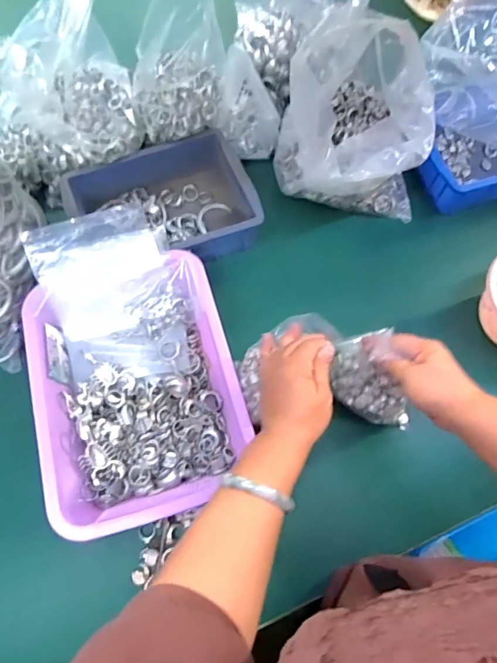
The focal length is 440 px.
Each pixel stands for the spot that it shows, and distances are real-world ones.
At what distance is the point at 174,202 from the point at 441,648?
24.32 inches

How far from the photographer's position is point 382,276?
2.564ft

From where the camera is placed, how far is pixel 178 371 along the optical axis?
543mm

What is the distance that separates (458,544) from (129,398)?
60.6 cm

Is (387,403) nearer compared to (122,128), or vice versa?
(387,403)

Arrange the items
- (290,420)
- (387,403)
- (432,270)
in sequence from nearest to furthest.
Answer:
(290,420) → (387,403) → (432,270)

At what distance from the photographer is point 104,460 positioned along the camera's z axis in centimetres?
49.5

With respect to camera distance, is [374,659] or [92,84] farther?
[92,84]

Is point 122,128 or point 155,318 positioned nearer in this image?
point 155,318

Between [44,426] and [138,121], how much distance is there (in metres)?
0.429

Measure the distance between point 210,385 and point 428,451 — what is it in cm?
29.1

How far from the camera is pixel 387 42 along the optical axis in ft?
1.815

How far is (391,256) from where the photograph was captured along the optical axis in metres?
0.759

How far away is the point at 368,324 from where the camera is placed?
0.824 meters

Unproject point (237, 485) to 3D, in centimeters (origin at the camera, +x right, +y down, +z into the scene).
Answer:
(-0.9, 12.3, 35.3)

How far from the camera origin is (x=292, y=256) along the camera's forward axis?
2.647 feet

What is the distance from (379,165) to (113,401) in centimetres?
44.0

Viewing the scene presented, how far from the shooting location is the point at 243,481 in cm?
35.4

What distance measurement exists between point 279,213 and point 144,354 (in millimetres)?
373

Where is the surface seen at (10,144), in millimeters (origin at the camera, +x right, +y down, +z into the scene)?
(-355, -279, 654)

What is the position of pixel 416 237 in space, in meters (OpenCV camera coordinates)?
(0.280, -0.156, 0.730)

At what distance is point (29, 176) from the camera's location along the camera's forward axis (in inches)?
25.54

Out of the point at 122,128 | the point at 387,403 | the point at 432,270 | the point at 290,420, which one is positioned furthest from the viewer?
the point at 432,270
